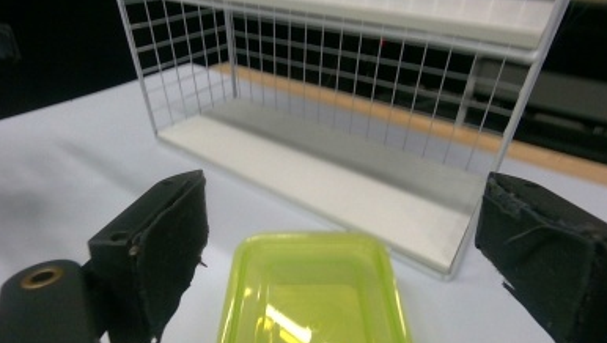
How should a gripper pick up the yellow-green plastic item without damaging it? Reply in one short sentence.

Grip it gently by its opposite sides so the thin plastic doesn't bend or crack.

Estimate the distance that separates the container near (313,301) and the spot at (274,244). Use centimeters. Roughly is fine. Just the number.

6

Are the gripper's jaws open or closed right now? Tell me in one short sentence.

The gripper is open, with its jaws spread wide apart.

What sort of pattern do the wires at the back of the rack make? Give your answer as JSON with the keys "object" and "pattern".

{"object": "rack back", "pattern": "grid"}

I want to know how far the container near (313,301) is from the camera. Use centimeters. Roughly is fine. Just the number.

27

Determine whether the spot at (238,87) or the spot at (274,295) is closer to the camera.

spot at (274,295)

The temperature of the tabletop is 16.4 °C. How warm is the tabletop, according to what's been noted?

16.4 °C

